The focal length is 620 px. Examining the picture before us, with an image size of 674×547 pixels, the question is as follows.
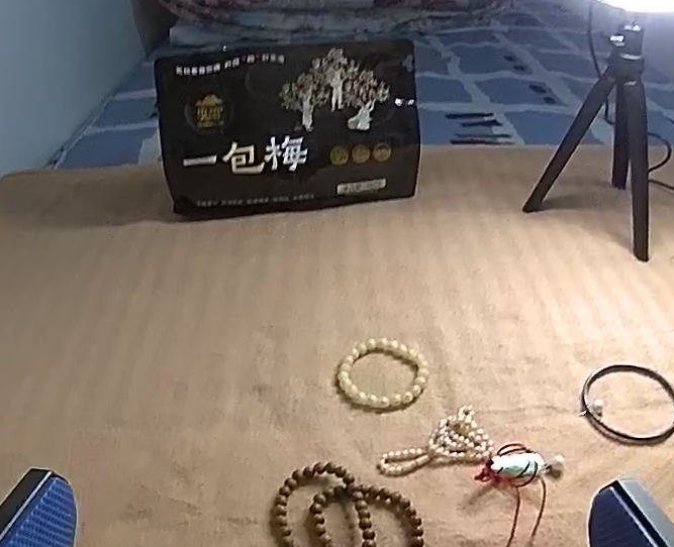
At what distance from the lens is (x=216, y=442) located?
0.356 m

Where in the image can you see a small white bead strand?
(441, 441)

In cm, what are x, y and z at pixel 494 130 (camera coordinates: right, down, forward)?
(20.0, -18.2, 76.0)

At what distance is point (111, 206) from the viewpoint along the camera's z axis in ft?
1.958

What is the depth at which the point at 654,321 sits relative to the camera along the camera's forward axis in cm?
43.2

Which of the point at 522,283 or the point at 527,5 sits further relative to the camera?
the point at 527,5

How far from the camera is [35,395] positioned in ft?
1.266

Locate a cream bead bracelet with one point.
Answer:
[382, 375]

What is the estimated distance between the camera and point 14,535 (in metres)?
0.082

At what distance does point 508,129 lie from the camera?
0.763m

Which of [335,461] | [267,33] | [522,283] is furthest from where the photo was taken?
[267,33]

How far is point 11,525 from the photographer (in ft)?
0.274

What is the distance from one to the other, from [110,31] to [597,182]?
0.837 m

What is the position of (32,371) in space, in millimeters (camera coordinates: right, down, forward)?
(-218, 69, 405)

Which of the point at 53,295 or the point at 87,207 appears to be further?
the point at 87,207

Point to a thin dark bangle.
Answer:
(630, 401)

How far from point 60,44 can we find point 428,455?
77.2cm

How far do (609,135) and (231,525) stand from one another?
67.8 centimetres

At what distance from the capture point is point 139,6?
1.137 m

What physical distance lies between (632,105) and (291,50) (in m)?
0.300
